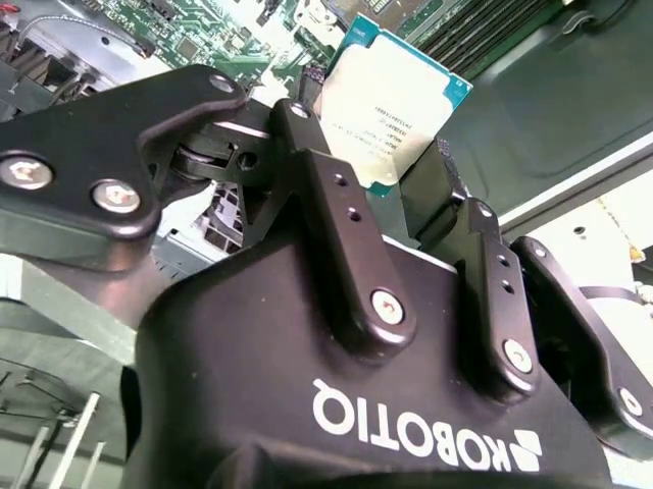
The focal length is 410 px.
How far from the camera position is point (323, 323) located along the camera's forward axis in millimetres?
63

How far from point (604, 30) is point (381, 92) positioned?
192 millimetres

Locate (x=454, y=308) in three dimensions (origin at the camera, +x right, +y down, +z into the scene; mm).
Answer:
(26, 13, 81)

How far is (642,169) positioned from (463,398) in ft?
0.566

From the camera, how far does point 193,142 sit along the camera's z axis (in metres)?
0.096

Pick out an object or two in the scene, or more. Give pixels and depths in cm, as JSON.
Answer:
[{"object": "cpu", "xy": [393, 96], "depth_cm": 13.6}]

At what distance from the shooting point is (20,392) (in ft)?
8.987

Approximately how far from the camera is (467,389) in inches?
2.62

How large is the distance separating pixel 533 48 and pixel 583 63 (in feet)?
0.166

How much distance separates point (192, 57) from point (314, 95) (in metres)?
0.216

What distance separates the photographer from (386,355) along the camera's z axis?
0.060m

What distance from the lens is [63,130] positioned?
6.4cm

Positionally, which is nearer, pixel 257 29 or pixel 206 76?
pixel 206 76

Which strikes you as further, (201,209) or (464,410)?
(201,209)

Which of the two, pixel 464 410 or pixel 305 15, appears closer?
pixel 464 410

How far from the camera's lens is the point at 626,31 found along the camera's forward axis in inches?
8.78

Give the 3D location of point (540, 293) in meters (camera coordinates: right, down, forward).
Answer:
(0.055, 0.013, 0.103)

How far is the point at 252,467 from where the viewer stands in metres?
0.045
